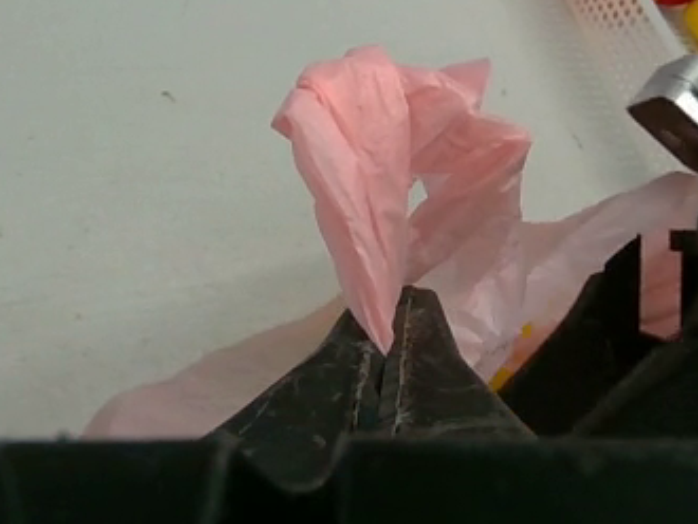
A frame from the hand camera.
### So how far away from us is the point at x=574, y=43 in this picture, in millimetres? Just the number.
709

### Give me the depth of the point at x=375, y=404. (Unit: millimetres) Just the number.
94

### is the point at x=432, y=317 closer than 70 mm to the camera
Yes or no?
no

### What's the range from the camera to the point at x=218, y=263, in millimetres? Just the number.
499

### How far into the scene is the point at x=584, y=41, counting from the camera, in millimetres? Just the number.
712

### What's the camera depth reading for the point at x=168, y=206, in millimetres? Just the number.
508

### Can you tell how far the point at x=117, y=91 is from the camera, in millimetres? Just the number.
536

